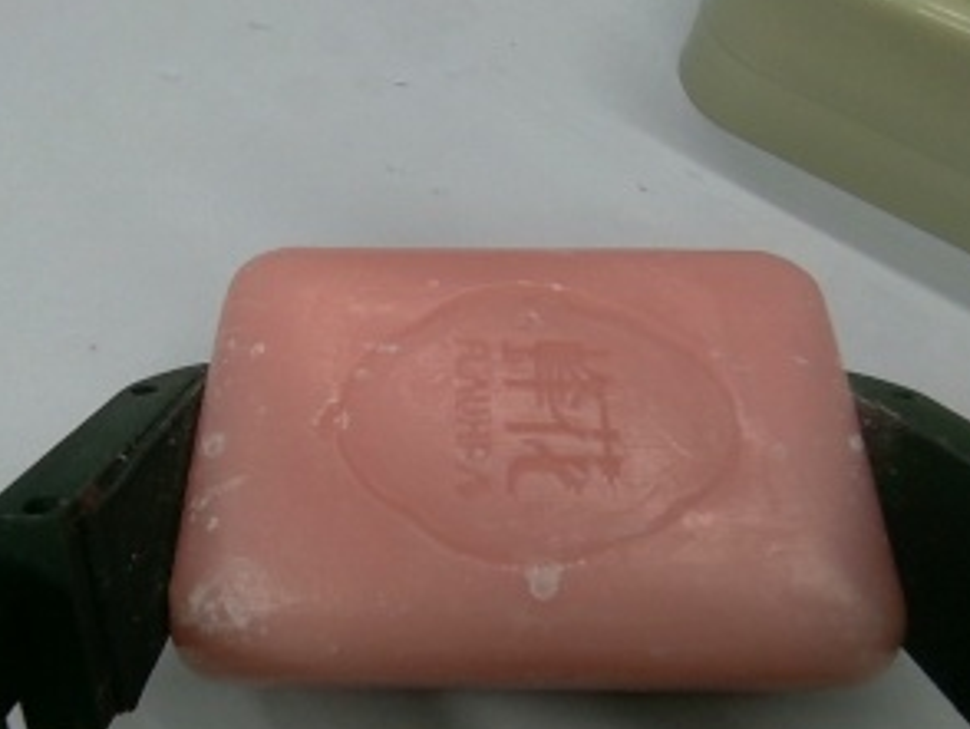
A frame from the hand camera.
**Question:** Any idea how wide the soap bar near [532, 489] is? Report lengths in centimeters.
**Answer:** 4.7 centimeters

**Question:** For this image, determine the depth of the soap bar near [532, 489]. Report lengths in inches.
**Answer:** 2.8 inches

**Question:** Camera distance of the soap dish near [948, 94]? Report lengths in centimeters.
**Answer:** 10.7 centimeters

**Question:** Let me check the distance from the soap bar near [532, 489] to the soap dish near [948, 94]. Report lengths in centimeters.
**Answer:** 9.3 centimeters

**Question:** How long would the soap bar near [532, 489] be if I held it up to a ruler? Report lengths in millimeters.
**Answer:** 71 millimeters

